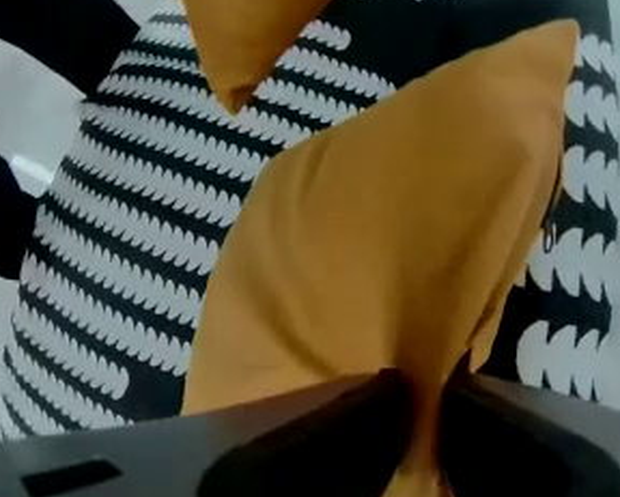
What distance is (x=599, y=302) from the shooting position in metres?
0.163

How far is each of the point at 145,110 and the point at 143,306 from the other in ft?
0.959

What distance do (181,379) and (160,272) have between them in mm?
144

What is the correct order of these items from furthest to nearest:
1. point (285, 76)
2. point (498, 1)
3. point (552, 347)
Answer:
1. point (285, 76)
2. point (498, 1)
3. point (552, 347)

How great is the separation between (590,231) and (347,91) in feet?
1.419

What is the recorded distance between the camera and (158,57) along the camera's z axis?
0.512 m

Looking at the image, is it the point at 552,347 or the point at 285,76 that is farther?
the point at 285,76

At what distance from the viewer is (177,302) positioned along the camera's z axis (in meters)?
0.453

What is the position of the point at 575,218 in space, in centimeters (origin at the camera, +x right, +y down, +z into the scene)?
(18.7, -1.8, 18.0)

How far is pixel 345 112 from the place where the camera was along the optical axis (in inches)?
19.39

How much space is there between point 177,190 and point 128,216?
3.21 inches

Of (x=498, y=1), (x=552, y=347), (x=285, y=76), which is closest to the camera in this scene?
(x=552, y=347)

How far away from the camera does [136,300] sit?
1.494 ft

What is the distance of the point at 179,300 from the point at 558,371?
438 millimetres

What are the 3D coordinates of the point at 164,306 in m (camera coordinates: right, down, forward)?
(-0.197, 0.079, 0.453)

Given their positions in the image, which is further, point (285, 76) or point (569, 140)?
point (285, 76)

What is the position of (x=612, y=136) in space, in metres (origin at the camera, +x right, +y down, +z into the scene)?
(0.235, -0.088, 0.174)

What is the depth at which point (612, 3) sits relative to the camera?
0.592 feet

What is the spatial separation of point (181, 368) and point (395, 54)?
597mm

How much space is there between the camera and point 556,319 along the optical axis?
0.574ft

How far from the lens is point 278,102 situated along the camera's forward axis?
49.3 centimetres

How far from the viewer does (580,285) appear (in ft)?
0.561
